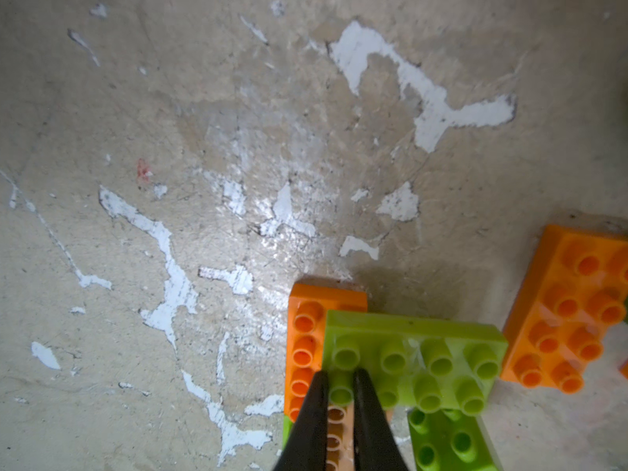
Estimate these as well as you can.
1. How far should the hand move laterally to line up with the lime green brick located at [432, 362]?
right by 3.1 cm
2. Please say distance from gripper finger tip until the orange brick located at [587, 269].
approx. 9.4 cm
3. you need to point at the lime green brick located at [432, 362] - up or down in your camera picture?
up
